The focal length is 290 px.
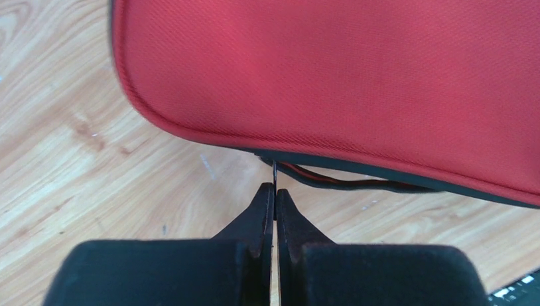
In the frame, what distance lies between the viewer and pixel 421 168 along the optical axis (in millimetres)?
121

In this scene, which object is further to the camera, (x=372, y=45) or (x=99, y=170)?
(x=99, y=170)

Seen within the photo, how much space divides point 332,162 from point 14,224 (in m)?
0.269

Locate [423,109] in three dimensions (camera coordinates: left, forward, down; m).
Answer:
(-0.064, 0.117, -0.018)

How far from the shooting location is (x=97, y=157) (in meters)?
0.226

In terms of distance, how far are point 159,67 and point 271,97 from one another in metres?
0.047

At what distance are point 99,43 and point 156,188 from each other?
4.58 inches

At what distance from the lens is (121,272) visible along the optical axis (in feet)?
0.107

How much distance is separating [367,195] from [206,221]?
0.420 ft

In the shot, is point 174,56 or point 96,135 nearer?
point 174,56

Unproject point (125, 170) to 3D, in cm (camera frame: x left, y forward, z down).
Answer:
(11.4, 22.7, 1.4)

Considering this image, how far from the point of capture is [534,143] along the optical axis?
0.119m

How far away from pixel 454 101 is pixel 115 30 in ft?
0.466

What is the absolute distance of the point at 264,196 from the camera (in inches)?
4.81

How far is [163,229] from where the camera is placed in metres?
0.232

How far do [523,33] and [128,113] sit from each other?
23.7 cm

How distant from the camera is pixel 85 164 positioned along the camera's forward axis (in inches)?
8.97

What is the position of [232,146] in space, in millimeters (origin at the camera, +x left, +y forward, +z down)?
(16, 121, -3)

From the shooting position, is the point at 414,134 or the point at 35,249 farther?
the point at 35,249

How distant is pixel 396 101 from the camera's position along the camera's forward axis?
11.7cm

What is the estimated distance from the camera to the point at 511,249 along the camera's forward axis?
0.721 feet
